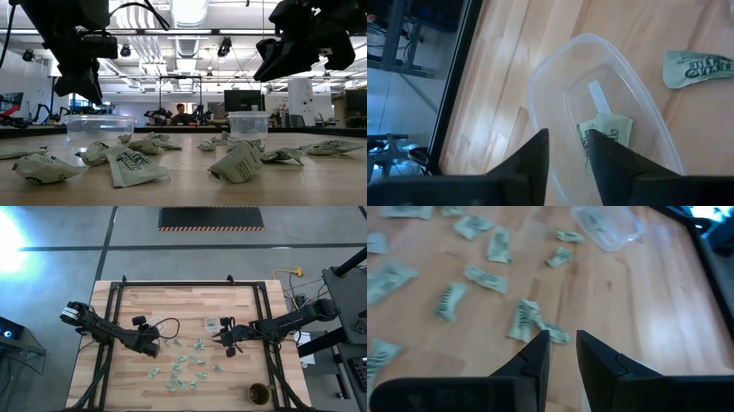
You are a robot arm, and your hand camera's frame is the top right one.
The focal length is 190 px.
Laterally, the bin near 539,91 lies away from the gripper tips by 26 mm to the left.
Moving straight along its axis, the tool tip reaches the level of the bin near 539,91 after 130 mm.
